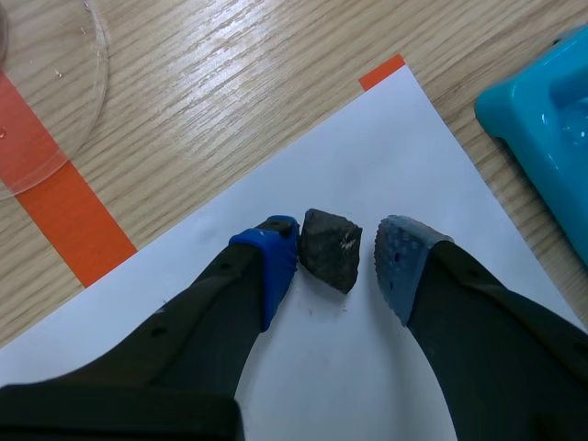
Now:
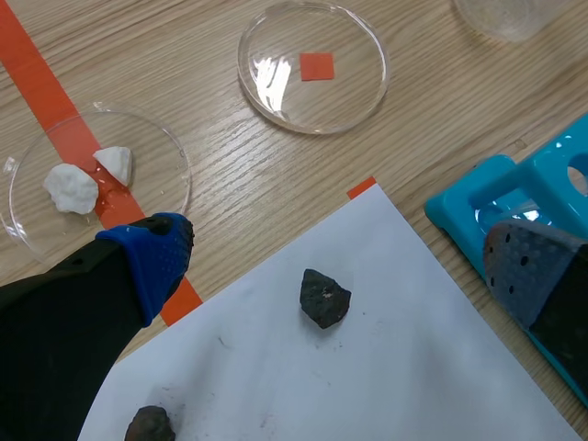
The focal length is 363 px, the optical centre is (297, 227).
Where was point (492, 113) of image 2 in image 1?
out of view
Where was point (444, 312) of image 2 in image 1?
[491, 261]
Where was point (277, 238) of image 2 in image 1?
[250, 150]
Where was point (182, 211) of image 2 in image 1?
[96, 107]
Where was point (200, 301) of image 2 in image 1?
[133, 249]
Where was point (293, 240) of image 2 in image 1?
[275, 153]
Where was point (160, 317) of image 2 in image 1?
[73, 274]
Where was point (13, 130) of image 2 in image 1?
out of view
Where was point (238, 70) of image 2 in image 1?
out of view
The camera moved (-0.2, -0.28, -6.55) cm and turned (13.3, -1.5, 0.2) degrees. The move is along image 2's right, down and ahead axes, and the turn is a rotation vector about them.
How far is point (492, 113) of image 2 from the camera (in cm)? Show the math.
Same point in image 1: out of view, so can't triangulate
Depth by eye: about 22.8 cm
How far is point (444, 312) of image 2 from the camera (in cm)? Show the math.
Same point in image 1: (491, 261)
Lens distortion: small
Without the rotation = (491, 261) rotated by (-13.3, 1.5, -0.2) degrees = (514, 350)
Disparity in x = 514 - 444 = 70 px
Pixels from centre = 514 - 297 = 217 px
Depth = (focal length * move right - pixels from centre * move ahead) / disparity = (363 * (-0.2) - 217 * (-6.55)) / 70 = (-72.6 - (-1421.35)) / 70 = 1348.75 / 70 = 19.3 cm
